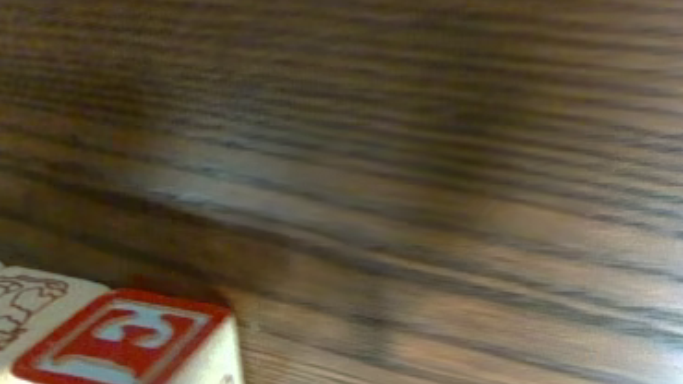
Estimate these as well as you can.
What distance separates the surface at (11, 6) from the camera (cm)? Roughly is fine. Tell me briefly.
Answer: Approximately 11 cm.
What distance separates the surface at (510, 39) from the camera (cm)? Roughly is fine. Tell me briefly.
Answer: Approximately 8 cm.
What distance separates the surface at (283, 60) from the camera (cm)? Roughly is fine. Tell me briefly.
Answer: Approximately 9 cm.
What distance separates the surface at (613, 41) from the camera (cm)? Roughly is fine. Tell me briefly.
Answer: Approximately 8 cm.
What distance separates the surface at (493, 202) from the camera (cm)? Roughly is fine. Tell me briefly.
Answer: Approximately 9 cm.
